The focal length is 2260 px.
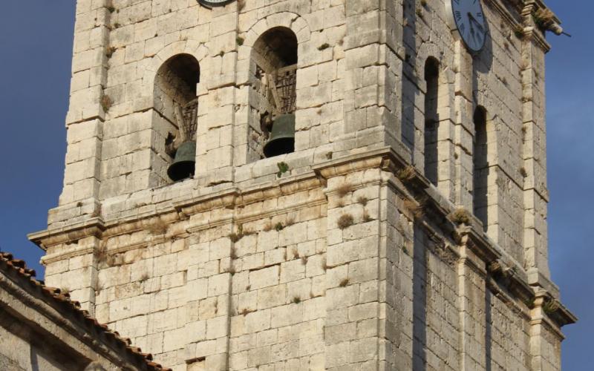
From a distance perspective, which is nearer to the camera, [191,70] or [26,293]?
[26,293]

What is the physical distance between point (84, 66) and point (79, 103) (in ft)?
2.31

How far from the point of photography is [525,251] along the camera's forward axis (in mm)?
36594

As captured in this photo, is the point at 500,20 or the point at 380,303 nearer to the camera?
the point at 380,303

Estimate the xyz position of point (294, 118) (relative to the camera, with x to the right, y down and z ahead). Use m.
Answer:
(-0.04, -1.02, 34.47)

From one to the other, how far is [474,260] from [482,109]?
11.3 feet

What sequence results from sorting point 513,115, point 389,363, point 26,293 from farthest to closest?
point 513,115
point 389,363
point 26,293

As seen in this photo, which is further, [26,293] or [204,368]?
[204,368]

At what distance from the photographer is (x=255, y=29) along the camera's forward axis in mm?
35094

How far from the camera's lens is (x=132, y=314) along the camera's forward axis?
33844mm

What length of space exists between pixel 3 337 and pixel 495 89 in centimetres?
1433

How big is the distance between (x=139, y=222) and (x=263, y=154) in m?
2.15

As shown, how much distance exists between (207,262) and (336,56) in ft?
12.2

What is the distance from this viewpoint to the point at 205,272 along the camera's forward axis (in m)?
33.2

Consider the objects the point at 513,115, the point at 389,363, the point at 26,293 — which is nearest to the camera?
the point at 26,293

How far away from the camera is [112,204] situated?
34781 mm

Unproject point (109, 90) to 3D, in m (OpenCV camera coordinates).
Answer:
(-3.00, -1.51, 36.16)

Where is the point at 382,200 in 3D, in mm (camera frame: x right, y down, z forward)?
(1218, 216, 32094)

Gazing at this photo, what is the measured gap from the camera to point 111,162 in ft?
116

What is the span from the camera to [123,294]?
112ft

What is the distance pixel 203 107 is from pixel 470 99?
169 inches

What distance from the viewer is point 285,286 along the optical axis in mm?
32531

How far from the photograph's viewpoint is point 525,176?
1473 inches
